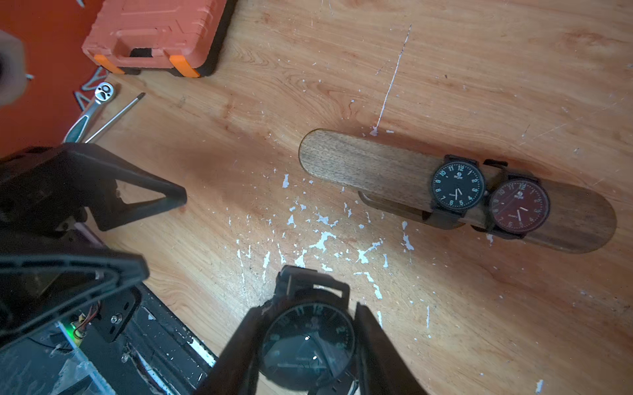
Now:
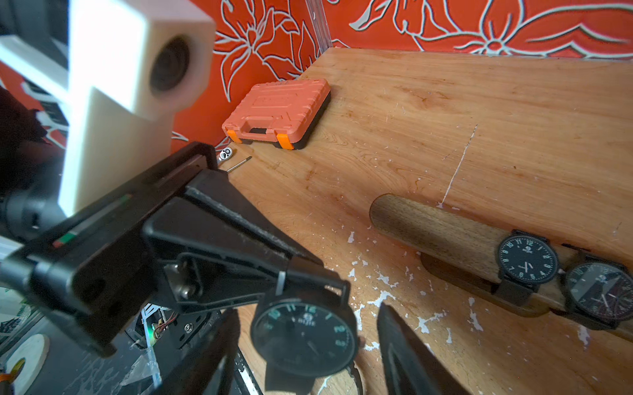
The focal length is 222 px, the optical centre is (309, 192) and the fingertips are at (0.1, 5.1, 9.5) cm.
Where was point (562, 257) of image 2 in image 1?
[487, 178]
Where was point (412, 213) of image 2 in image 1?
[346, 150]
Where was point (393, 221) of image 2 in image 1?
[325, 162]
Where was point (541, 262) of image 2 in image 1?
[470, 186]
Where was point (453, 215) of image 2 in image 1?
[388, 146]
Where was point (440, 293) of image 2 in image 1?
[377, 222]
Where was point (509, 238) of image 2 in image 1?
[442, 166]
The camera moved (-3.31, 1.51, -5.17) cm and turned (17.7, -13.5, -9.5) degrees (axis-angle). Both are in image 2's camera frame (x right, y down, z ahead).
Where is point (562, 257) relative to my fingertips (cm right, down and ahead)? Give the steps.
In image 1: (487, 178)
Lens distortion: small
With the camera's turn undone = (487, 178) rotated by (-17.7, 13.5, 9.5) degrees = (605, 300)
Shift in x = 605 − 562 = 43 px
Pixels from centre = 605 − 309 = 296 px
Depth = (focal length × move right − pixels from centre × move ahead) ÷ shift = (222 × (-3.31) − 296 × (-5.17)) ÷ 43 = (-734.82 − (-1530.32)) ÷ 43 = 795.5 ÷ 43 = 18.5 cm
Right of the camera ≈ 21.1 cm
Down from the camera ≈ 5.1 cm
Offset = (right, down, depth) − fingertips = (21.1, 5.1, 18.5) − (0.1, 5.1, 9.5) = (21.0, 0.0, 9.0) cm
Between the fingers? no
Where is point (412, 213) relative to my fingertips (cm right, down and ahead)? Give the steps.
In image 1: (346, 150)
Lens distortion: small, but non-square pixels can throw off triangulation
Depth by eye ≈ 25.9 cm
Right of the camera ≈ 12.1 cm
Down from the camera ≈ 2.2 cm
Offset = (right, down, depth) − fingertips = (12.1, 2.2, 25.9) − (0.1, 5.1, 9.5) = (12.0, -2.9, 16.4) cm
Between the fingers? no
